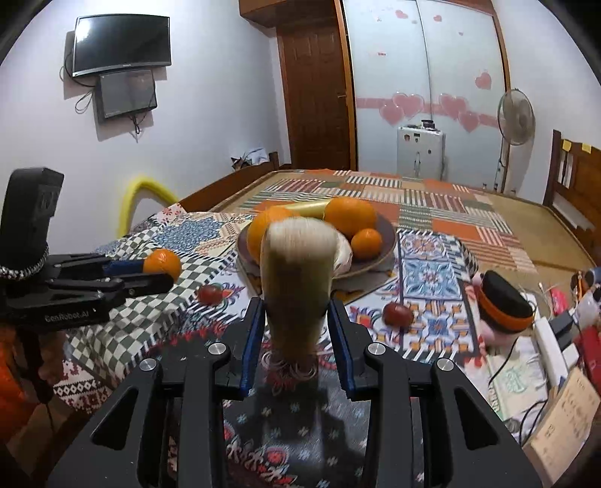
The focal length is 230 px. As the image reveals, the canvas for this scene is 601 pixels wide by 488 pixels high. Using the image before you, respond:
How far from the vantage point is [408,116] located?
5.258 ft

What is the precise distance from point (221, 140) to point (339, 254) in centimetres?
196.4

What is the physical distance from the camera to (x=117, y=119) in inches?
35.27

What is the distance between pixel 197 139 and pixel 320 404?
1874 millimetres

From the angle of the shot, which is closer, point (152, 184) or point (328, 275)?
point (328, 275)

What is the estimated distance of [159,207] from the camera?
1.35 metres

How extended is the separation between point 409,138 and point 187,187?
1.68 metres

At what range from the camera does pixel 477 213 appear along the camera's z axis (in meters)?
0.75

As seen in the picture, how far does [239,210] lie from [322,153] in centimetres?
211.7

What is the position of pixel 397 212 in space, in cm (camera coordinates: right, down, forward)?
(38.6, -13.7, 79.6)

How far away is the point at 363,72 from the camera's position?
1.54 metres

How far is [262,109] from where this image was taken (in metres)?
2.29

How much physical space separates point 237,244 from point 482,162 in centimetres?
225.5

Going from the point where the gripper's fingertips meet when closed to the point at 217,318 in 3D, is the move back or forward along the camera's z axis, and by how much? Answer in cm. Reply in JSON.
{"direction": "forward", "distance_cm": 7.5}

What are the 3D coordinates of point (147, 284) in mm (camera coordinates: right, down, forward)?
(-111, 27, 151)

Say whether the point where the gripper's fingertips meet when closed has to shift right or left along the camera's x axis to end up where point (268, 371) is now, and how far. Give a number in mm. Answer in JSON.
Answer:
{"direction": "left", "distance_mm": 19}

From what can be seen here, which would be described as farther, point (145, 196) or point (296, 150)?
point (296, 150)

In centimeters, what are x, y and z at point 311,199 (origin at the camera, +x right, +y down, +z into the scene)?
(7.7, -20.7, 96.2)

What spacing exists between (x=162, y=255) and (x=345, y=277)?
0.528ft

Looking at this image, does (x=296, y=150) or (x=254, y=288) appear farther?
(x=296, y=150)

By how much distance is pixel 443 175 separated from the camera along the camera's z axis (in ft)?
5.62

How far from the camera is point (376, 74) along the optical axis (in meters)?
1.51

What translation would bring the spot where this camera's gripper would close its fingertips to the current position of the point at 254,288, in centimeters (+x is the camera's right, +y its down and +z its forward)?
(-4.2, 0.5, 11.0)

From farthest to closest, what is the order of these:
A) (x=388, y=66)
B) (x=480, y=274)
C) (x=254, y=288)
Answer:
(x=388, y=66), (x=480, y=274), (x=254, y=288)

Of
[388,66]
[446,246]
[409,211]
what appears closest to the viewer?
[446,246]

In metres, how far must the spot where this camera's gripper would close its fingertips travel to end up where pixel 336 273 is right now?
0.09

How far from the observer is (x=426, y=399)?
0.197 ft
